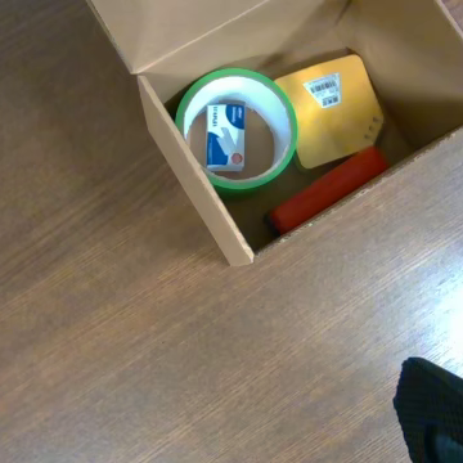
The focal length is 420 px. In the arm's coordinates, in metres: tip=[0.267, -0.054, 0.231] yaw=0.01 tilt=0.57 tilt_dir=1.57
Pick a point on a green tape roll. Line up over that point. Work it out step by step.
Green tape roll: at (233, 84)
Going straight down, the gripper lands at: (193, 307)
Error right in the picture ≈ 0.028 m
Error up in the picture ≈ 0.170 m
Picture right, in the arm's axes = (cos(yaw), sin(yaw)) = (cos(0.01), sin(0.01)) = (1.000, 0.010)
Picture up, in the arm's axes = (-sin(yaw), cos(yaw)) = (-0.010, 1.000)
Move = error right × picture right + error up × picture up = 0.028 × (1.000, 0.010) + 0.170 × (-0.010, 1.000) = (0.026, 0.170) m
New position = tip + move = (0.267, -0.054) + (0.026, 0.170) = (0.293, 0.116) m
Distance to move = √(0.026² + 0.170²) = 0.172 m
Lined up already (within 0.02 m)? 0.172 ≥ 0.02, so no
